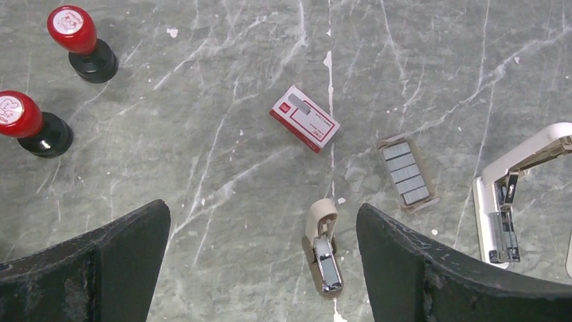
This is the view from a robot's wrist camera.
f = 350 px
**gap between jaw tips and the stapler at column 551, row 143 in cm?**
29.9 cm

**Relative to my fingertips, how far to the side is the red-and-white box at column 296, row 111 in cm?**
Right by 2.7 cm

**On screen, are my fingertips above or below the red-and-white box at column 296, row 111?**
Below

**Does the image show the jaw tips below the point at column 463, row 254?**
No

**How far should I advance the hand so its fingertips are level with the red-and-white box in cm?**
19.8 cm

